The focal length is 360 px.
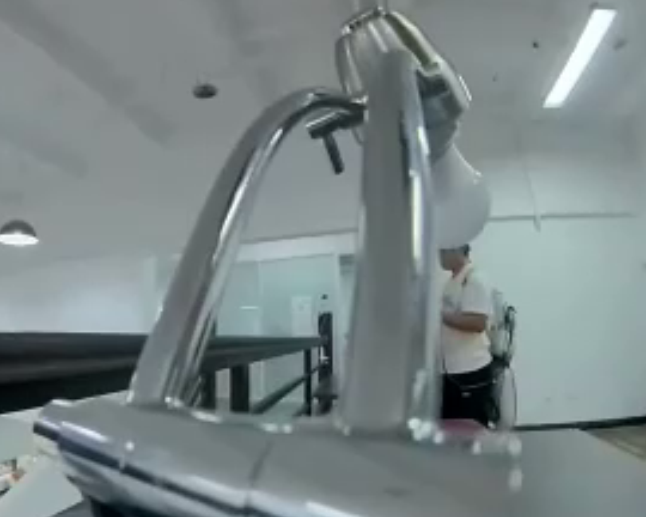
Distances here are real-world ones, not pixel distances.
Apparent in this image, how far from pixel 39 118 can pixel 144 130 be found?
1339mm

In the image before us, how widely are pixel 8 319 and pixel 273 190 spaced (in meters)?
5.182

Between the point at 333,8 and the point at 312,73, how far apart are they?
0.865m

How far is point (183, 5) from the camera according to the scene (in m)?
2.634

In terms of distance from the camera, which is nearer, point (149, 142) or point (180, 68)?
point (180, 68)

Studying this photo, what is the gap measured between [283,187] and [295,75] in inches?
51.11

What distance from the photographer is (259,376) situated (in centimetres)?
470.3

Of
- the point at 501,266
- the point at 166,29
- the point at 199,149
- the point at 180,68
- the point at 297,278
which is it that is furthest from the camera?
the point at 297,278

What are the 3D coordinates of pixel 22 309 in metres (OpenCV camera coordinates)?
(-5.036, 0.752, 4.671)

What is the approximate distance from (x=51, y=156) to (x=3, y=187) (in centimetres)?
120.1

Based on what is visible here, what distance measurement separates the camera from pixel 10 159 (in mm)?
3712

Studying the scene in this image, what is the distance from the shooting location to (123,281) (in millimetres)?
4627

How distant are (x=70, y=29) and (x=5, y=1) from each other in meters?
0.630

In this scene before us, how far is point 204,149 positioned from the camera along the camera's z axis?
4.698m

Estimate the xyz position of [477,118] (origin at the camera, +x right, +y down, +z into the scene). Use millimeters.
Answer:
(1793, -1571, 4255)

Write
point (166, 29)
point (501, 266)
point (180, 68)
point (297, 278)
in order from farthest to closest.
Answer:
point (297, 278) → point (501, 266) → point (180, 68) → point (166, 29)

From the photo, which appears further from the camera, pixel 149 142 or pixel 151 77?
pixel 149 142

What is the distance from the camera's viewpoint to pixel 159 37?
2905 mm

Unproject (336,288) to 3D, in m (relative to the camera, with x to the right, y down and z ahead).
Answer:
(0.209, 0.454, 5.763)

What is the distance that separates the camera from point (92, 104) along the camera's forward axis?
347.7cm

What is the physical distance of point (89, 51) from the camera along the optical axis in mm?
2791

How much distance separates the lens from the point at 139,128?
4.134 metres

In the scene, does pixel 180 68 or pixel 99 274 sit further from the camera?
pixel 99 274
